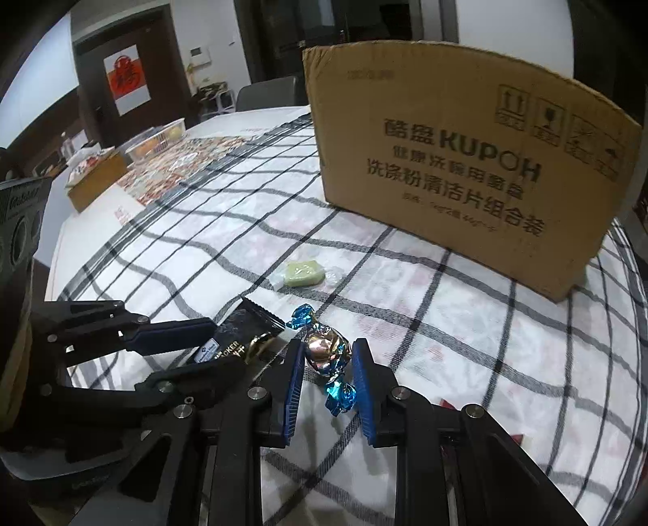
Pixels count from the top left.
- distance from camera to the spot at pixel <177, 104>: 61.1 inches.
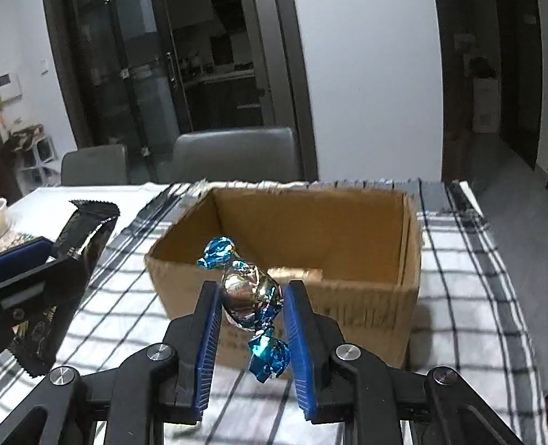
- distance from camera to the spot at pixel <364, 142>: 55.2 inches.
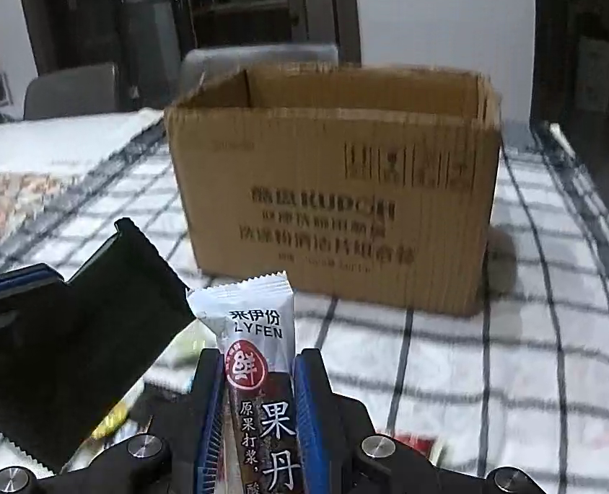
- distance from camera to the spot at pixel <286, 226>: 12.7 inches.
